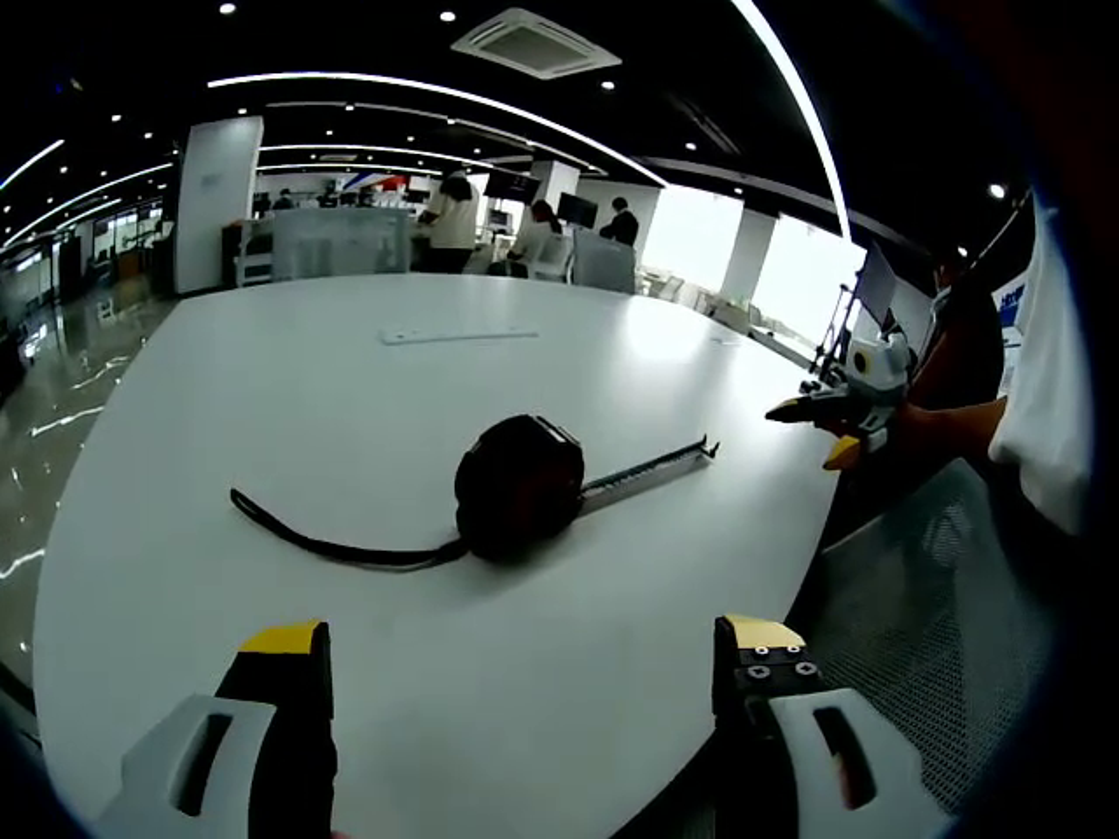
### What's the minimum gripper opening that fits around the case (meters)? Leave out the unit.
0.085

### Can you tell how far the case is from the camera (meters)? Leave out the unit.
0.212

